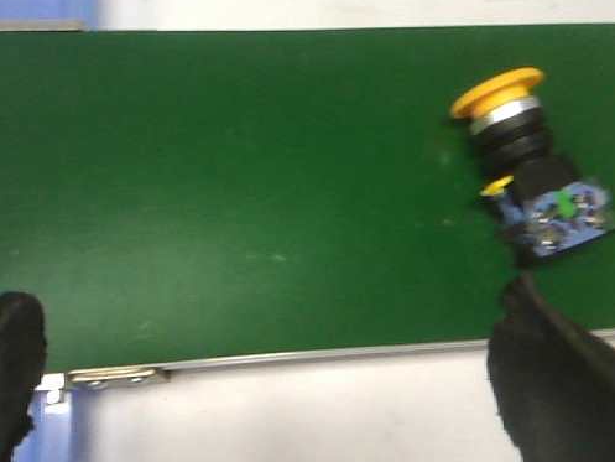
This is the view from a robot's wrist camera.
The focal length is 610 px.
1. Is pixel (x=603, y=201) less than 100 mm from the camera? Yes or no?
No.
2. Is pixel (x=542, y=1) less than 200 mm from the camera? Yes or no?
No.
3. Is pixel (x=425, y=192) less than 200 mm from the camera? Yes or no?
No.
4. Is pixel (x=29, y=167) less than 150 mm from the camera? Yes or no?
No.
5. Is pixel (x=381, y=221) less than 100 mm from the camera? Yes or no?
No.
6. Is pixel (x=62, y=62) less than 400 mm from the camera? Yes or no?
Yes.
